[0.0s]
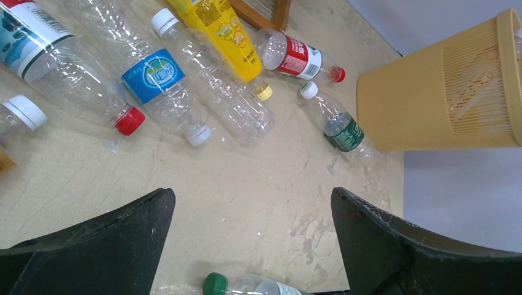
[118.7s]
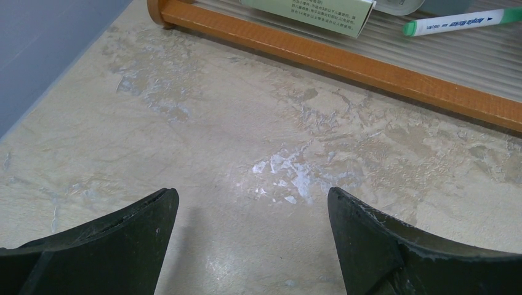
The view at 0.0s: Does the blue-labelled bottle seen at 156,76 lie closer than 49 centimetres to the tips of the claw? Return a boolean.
true
